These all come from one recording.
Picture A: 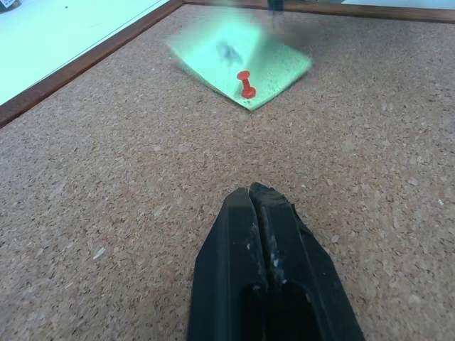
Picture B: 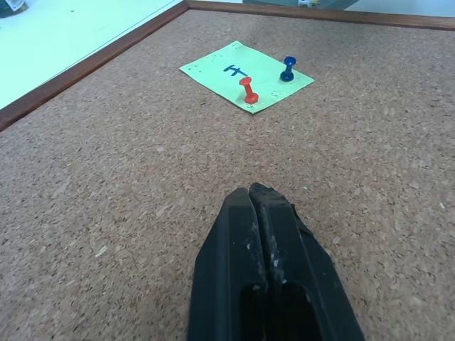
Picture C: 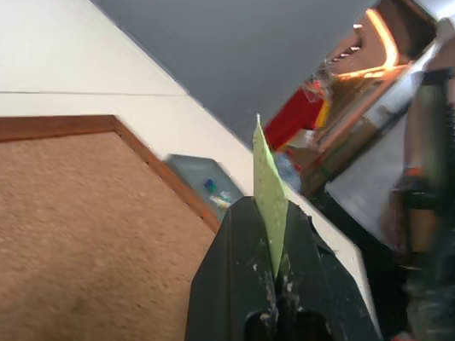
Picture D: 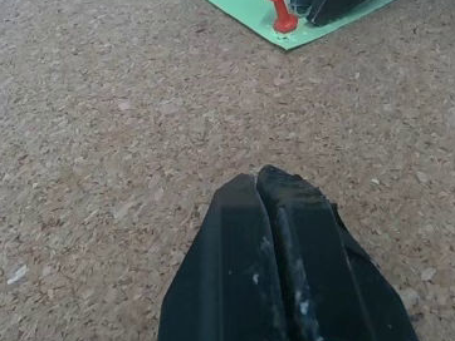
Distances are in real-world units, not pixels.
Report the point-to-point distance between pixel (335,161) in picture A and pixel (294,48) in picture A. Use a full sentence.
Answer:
Taking depth into account, pixel (335,161) in picture A and pixel (294,48) in picture A are 10.3 centimetres apart.
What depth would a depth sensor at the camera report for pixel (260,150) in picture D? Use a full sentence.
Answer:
In camera coordinates, pixel (260,150) in picture D has a depth of 12.0 centimetres.
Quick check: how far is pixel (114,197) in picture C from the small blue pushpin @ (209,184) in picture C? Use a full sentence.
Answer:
The actual distance between pixel (114,197) in picture C and the small blue pushpin @ (209,184) in picture C is close to 12.2 centimetres.
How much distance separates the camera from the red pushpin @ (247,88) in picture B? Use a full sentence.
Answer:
The red pushpin @ (247,88) in picture B appears at a camera distance of 15.2 centimetres.
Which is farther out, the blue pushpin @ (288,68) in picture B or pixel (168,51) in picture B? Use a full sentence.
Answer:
As for the blue pushpin @ (288,68) in picture B and pixel (168,51) in picture B, the farther away is pixel (168,51) in picture B.
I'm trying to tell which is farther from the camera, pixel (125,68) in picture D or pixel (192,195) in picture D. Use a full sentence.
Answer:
Comparing pixel (125,68) in picture D with pixel (192,195) in picture D, the object at greater depth is pixel (125,68) in picture D.
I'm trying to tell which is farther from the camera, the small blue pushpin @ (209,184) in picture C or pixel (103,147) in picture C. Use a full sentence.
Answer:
Depth comparison of the small blue pushpin @ (209,184) in picture C and pixel (103,147) in picture C: the farther is the small blue pushpin @ (209,184) in picture C.
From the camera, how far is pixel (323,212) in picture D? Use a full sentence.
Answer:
The depth at pixel (323,212) in picture D is 8.1 centimetres.
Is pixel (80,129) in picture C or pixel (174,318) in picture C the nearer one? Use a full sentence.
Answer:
Comparing pixel (80,129) in picture C and pixel (174,318) in picture C, the smaller distance from the camera belongs to pixel (174,318) in picture C.
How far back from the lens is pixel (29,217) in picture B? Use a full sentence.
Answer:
The distance between the camera and pixel (29,217) in picture B comes out to 11.3 centimetres.
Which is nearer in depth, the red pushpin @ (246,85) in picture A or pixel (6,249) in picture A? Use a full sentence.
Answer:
Comparing the red pushpin @ (246,85) in picture A with pixel (6,249) in picture A, the nearer to the camera is pixel (6,249) in picture A.
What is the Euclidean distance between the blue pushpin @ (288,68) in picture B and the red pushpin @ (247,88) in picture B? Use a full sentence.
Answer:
The real-world distance between the blue pushpin @ (288,68) in picture B and the red pushpin @ (247,88) in picture B is approximately 3.2 centimetres.
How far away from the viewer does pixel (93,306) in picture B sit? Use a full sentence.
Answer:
The z-distance from the camera to pixel (93,306) in picture B is 8.7 centimetres.
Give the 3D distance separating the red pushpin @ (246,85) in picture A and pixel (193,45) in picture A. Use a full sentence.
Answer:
The actual distance between the red pushpin @ (246,85) in picture A and pixel (193,45) in picture A is close to 7.3 centimetres.
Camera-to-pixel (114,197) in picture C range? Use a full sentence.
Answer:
Pixel (114,197) in picture C sits 21.7 centimetres from the camera.
